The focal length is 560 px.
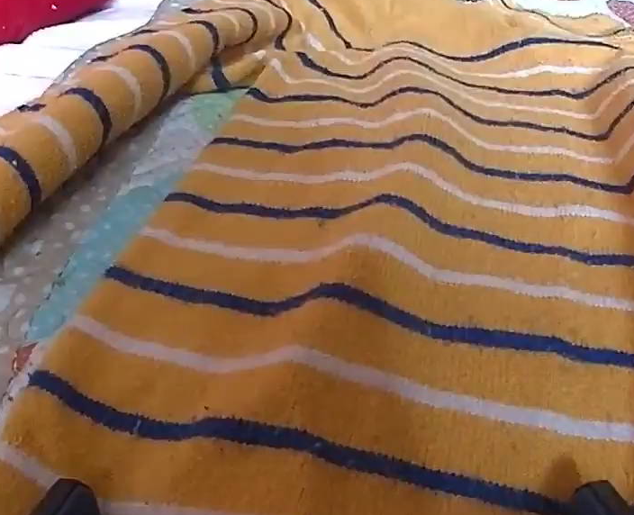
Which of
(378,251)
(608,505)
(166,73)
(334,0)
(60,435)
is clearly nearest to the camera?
(608,505)

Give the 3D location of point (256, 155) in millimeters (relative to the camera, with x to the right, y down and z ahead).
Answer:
(-22, -38, 201)

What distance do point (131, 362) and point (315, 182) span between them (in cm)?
8.6

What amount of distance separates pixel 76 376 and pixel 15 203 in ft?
0.253

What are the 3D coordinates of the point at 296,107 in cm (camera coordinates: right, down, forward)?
(-0.9, -6.4, 22.9)

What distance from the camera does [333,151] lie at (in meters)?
0.196

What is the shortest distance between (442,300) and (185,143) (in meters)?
0.139

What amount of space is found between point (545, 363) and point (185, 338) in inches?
3.44

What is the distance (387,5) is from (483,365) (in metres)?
0.279

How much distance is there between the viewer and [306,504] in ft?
0.308

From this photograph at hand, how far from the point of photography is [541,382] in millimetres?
117

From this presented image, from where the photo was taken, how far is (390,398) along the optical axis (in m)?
0.114

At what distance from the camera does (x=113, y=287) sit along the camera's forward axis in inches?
5.88

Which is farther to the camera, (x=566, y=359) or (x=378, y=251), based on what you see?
(x=378, y=251)

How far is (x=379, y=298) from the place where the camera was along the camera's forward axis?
0.135m

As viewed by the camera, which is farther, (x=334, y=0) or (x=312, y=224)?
(x=334, y=0)

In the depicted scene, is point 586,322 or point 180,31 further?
point 180,31

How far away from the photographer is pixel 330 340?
4.89 inches

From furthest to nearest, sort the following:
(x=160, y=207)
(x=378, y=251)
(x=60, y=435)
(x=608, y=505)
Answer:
(x=160, y=207)
(x=378, y=251)
(x=60, y=435)
(x=608, y=505)

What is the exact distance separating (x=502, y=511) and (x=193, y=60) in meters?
0.225

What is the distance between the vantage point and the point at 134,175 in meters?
0.211

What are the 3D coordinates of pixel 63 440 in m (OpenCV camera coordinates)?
(-0.057, 0.039, 0.109)

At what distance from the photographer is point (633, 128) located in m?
0.179
